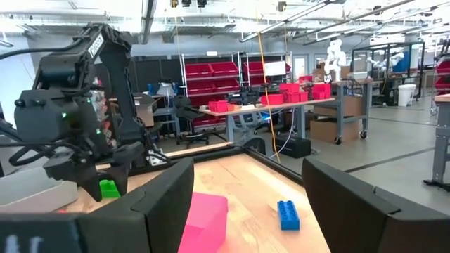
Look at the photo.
Q: Does the blue block @ (288,215) appear on the left or right relative to the tool tip?
A: Right
Q: Determine if the end effector, advanced 37 cm along its pointing direction, would still be short of the blue block @ (288,215).
A: No
